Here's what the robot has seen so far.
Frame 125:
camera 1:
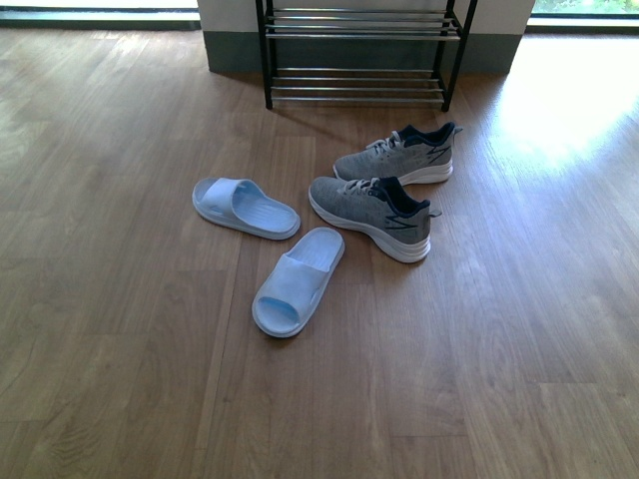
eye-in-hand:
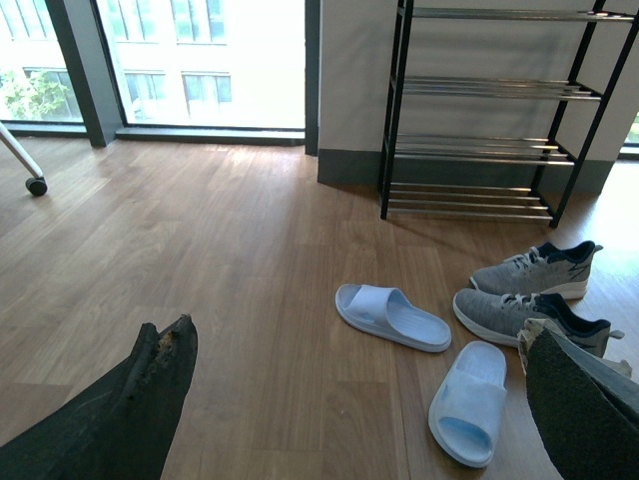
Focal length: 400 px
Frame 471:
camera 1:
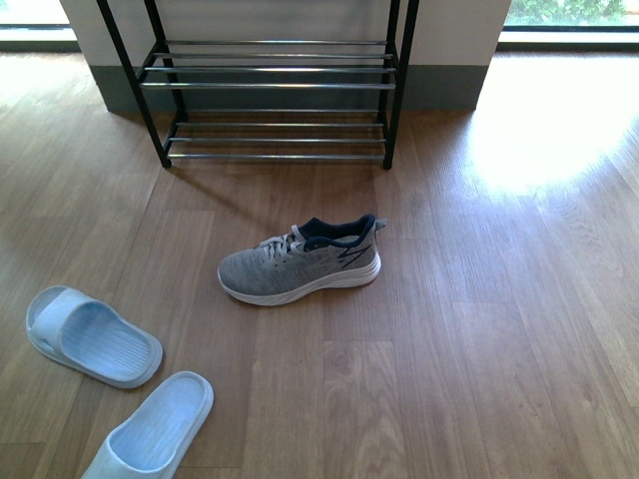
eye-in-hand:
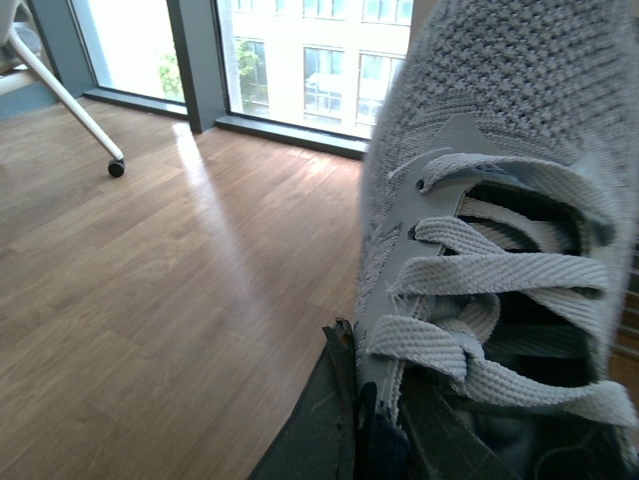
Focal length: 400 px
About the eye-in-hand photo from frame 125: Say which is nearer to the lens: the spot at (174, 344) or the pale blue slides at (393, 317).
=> The spot at (174, 344)
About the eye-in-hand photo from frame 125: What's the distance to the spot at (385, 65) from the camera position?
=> 43.1 inches
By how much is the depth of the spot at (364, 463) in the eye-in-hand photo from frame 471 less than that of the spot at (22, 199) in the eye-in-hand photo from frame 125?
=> 45.1 inches
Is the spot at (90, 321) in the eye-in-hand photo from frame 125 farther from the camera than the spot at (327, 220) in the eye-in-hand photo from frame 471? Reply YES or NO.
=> NO
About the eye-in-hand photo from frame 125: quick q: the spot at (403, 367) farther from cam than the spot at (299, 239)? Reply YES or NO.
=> NO
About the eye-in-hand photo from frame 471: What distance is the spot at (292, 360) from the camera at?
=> 30.5 inches
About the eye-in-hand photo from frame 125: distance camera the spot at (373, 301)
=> 30.1 inches
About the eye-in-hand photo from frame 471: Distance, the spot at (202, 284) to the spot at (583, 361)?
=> 36.4 inches
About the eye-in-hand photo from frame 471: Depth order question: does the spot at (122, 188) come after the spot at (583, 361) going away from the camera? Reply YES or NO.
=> YES
